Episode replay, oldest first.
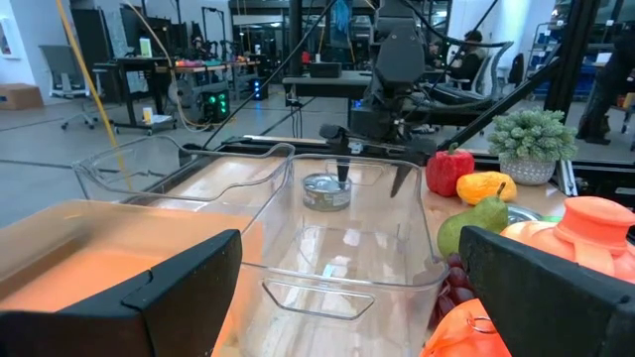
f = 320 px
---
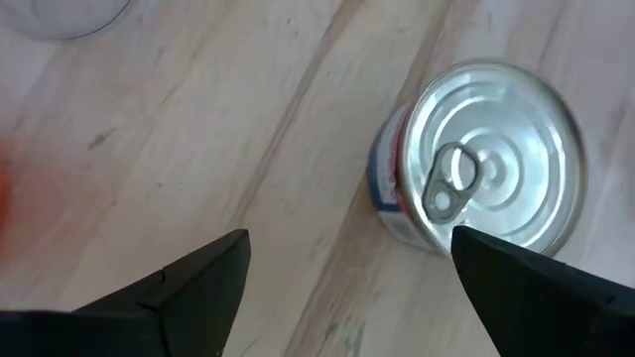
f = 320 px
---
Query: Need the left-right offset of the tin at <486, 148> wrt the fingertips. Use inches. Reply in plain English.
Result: 2.2in to the right, approximately.
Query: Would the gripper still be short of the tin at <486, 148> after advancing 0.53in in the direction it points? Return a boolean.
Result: true
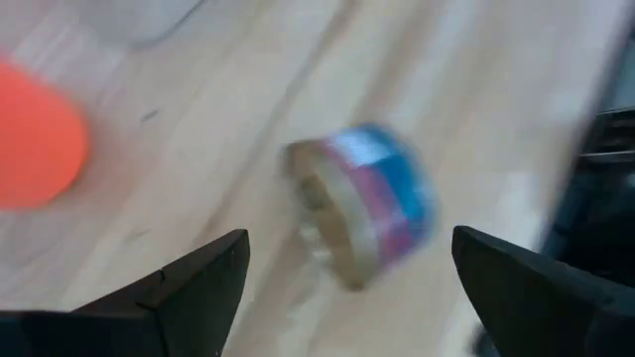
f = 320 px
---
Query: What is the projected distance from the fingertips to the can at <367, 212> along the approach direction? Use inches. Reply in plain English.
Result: The can at <367, 212> is 1.1in ahead.
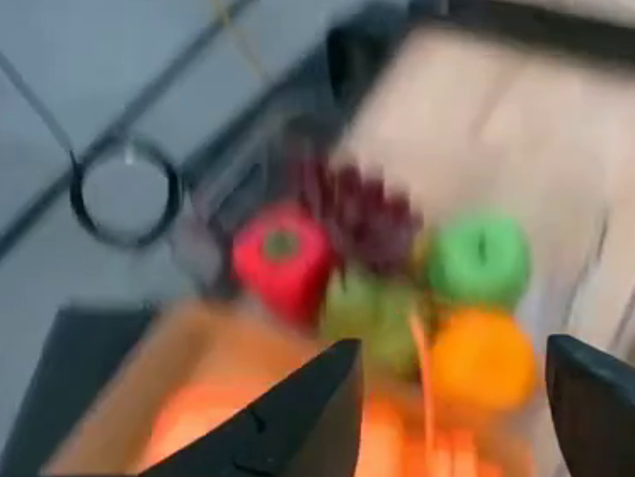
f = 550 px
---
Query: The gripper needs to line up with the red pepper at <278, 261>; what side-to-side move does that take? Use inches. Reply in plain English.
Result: Maybe 3.6in to the left.
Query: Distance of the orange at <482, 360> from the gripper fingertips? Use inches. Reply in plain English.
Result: 8.9in away.
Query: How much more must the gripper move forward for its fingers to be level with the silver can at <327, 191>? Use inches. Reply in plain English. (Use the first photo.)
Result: 13.9in in the pointing direction.
